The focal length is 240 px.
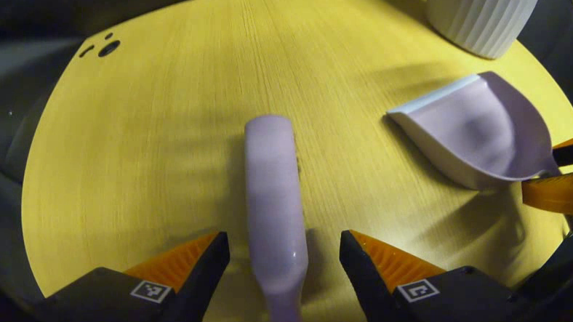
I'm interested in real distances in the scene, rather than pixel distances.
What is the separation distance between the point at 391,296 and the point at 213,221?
0.503ft

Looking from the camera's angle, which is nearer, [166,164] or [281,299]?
[281,299]

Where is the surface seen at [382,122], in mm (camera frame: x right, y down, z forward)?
(100, -43, 222)

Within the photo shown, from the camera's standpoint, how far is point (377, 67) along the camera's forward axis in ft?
0.835

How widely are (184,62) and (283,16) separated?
0.185 meters

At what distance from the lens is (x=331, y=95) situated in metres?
0.238

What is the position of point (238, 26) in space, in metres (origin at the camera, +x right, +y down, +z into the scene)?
(-0.077, -0.240, 0.306)

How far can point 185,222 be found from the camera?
7.29 inches

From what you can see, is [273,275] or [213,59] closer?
[273,275]

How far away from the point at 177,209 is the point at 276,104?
0.505 ft

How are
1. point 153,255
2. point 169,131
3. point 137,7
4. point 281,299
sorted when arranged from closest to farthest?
1. point 281,299
2. point 153,255
3. point 169,131
4. point 137,7

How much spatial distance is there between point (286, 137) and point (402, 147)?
0.407 feet

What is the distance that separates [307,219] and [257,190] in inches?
2.57

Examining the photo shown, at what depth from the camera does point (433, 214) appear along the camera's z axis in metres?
0.179

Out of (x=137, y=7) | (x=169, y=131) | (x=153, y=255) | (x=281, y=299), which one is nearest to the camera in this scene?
(x=281, y=299)

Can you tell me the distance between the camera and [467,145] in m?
0.198

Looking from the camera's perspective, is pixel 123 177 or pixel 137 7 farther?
pixel 137 7

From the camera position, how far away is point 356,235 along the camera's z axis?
137 mm

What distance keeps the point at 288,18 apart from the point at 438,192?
1.151 ft

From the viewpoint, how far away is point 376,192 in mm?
193

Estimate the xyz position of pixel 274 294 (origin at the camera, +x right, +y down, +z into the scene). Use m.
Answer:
(-0.006, 0.091, 0.118)

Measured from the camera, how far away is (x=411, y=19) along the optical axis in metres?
0.310

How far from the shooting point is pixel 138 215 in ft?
0.615
